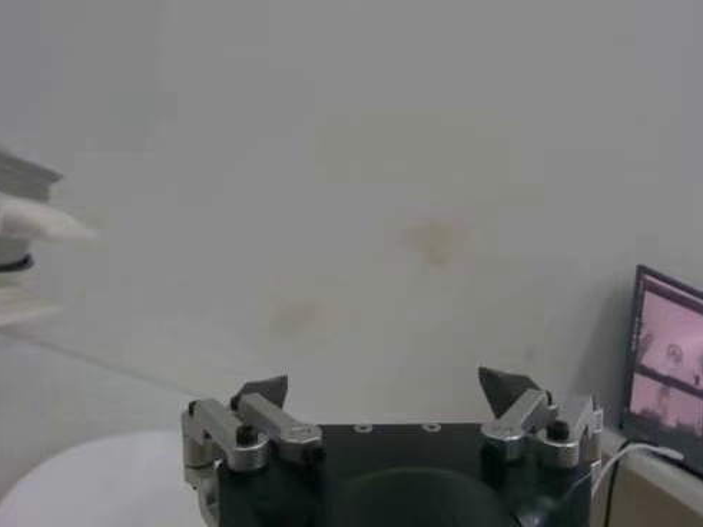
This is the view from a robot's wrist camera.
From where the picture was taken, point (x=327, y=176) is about 67 cm away.
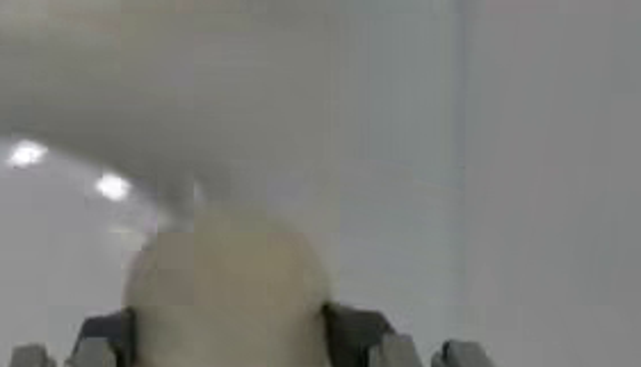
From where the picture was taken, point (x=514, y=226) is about 53 cm away.
